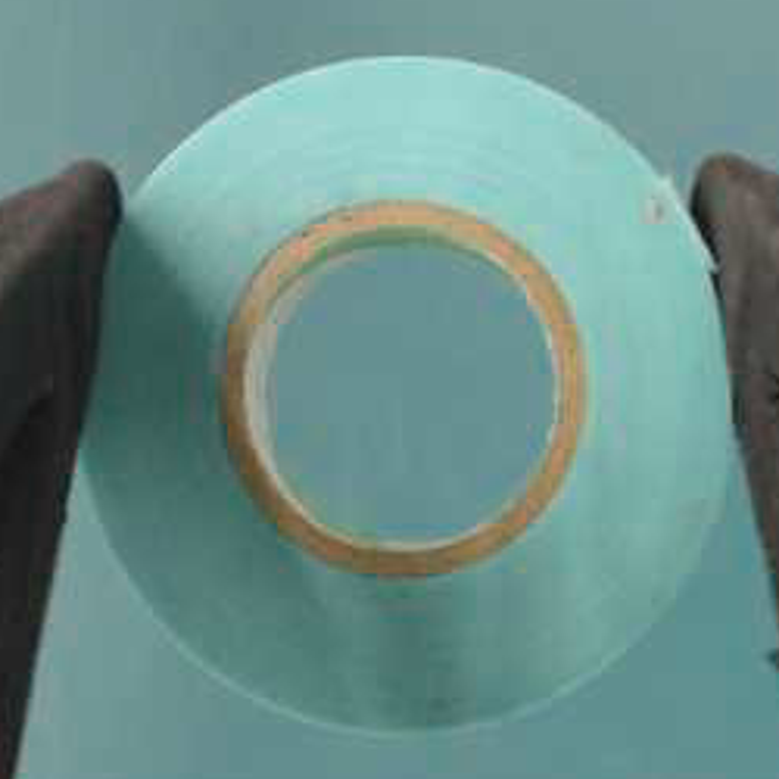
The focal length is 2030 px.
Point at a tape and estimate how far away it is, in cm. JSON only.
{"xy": [353, 630], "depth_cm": 15.6}
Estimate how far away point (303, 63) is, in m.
0.377
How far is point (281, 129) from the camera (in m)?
0.164
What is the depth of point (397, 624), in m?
0.156
